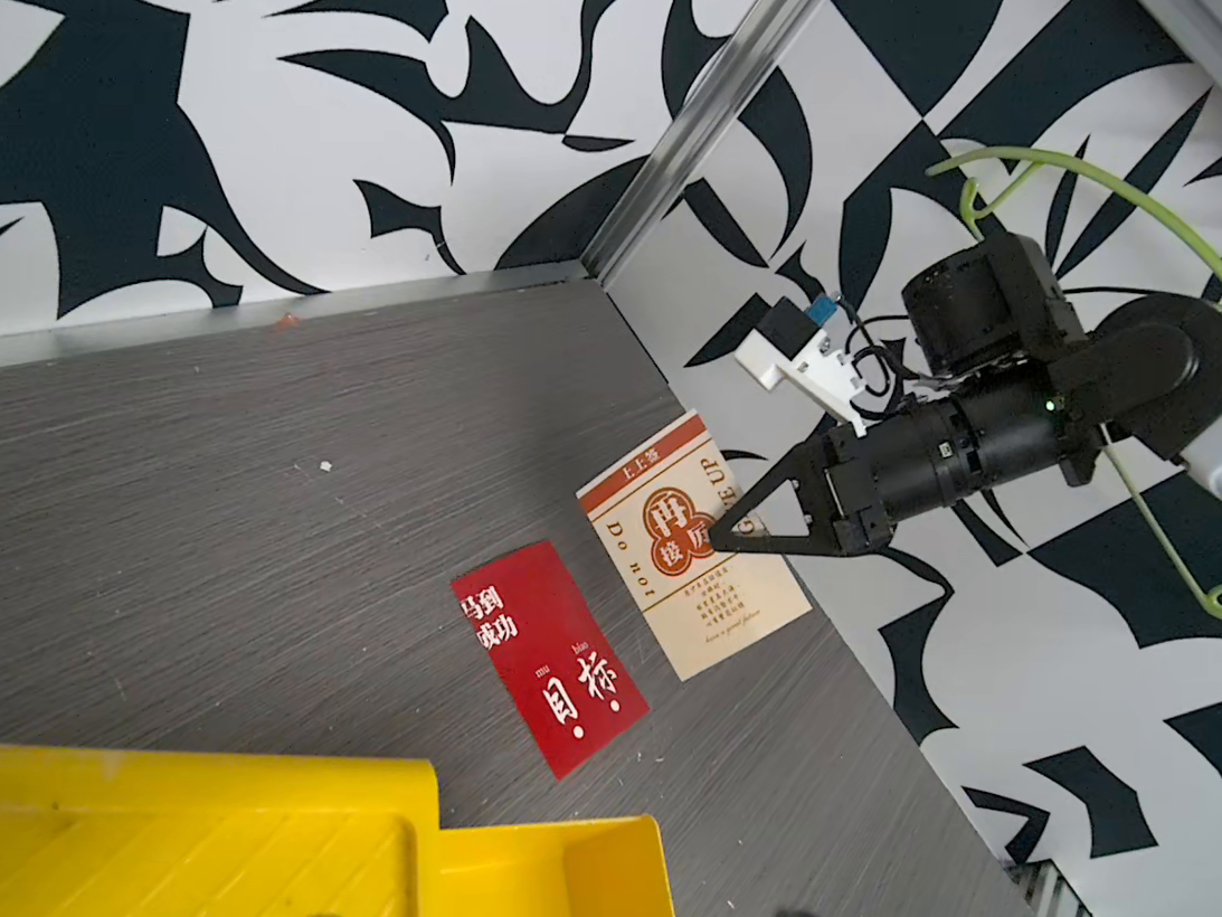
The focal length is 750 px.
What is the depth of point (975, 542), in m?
0.700
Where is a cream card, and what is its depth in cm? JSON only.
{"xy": [701, 578], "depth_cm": 48.5}
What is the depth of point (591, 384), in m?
0.709
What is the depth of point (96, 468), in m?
0.421
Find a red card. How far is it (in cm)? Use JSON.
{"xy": [549, 658], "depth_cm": 52.7}
